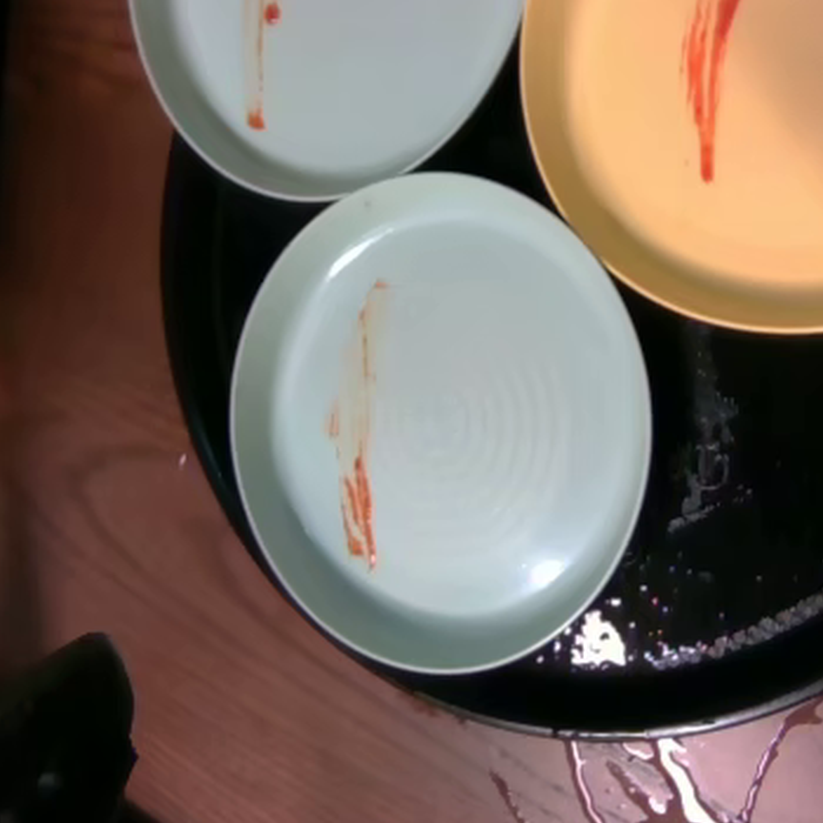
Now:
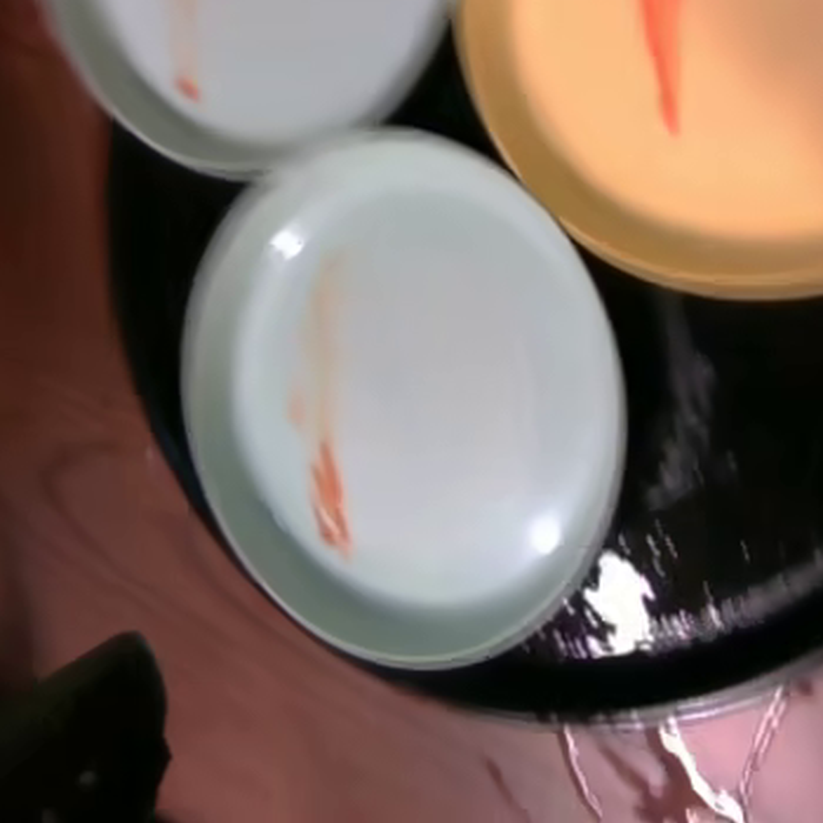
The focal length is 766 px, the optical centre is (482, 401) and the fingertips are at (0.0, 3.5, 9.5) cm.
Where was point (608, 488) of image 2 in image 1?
[632, 513]
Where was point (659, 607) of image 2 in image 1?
[673, 634]
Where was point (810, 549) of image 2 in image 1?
[820, 581]
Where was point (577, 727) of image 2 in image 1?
[585, 744]
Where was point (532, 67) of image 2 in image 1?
[583, 120]
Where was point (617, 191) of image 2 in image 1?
[658, 240]
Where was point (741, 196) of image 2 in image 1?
[774, 245]
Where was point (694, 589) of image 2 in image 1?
[709, 617]
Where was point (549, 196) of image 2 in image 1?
[591, 236]
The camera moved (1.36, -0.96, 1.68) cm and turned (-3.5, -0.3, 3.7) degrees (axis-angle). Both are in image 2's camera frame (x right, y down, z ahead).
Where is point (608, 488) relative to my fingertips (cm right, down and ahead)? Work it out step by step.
Match in image 1: (632, 513)
Lens distortion: small
Corrected for the turn = (632, 513) rotated by (3.5, 0.3, -3.7) degrees = (641, 456)
Parallax in x = 641 - 608 = 33 px
Pixels from centre = 641 - 482 = 159 px
Depth = (focal length · move right - pixels from centre · move ahead) / parallax = (766 · 1.36 - 159 · 1.68) / 33 = (1041.76 - 267.12) / 33 = 774.64 / 33 = 23.5 cm
Right of the camera = (x - centre x) · depth / focal length = (608 - 482) · 23.5 / 766 = 3.9 cm
Down from the camera = (y - centre y) · depth / focal length = (488 - 401) · 23.5 / 766 = 2.7 cm
From the fingertips = (right, down, depth) - fingertips = (3.9, 2.7, 23.5) - (0.0, 3.5, 9.5) = (3.9, -0.8, 14.0) cm
Would the fingertips close on that exact spot? no
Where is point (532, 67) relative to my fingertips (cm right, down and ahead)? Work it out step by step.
Match in image 1: (583, 120)
Lens distortion: small
Corrected for the turn = (583, 120) rotated by (3.5, 0.3, -3.7) degrees = (569, 59)
Parallax in x = 569 - 532 = 37 px
Pixels from centre = 569 - 482 = 87 px
Depth = (focal length · move right - pixels from centre · move ahead) / parallax = (766 · 1.36 - 87 · 1.68) / 37 = (1041.76 - 146.16) / 37 = 895.6 / 37 = 24.2 cm
Right of the camera = (x - centre x) · depth / focal length = (532 - 482) · 24.2 / 766 = 1.6 cm
Down from the camera = (y - centre y) · depth / focal length = (67 - 401) · 24.2 / 766 = -10.6 cm
From the fingertips = (right, down, depth) - fingertips = (1.6, -10.6, 24.2) - (0.0, 3.5, 9.5) = (1.6, -14.1, 14.7) cm
Would the fingertips close on that exact spot? no
